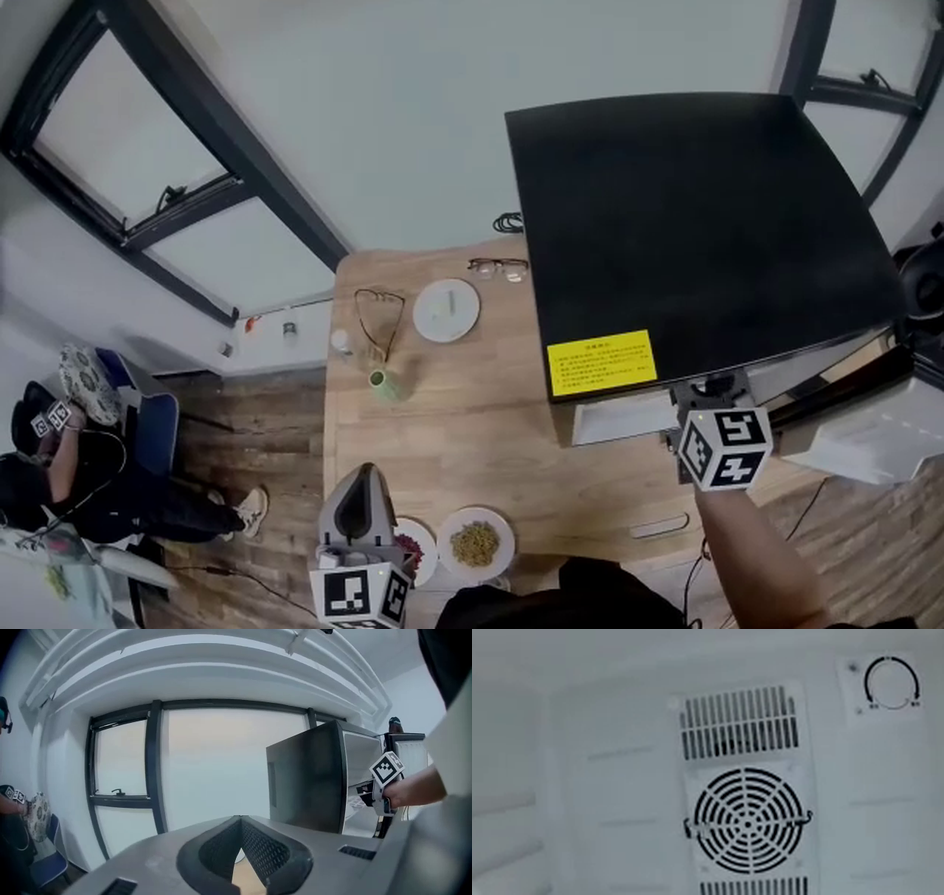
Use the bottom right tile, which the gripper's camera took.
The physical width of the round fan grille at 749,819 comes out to 8.4 cm.
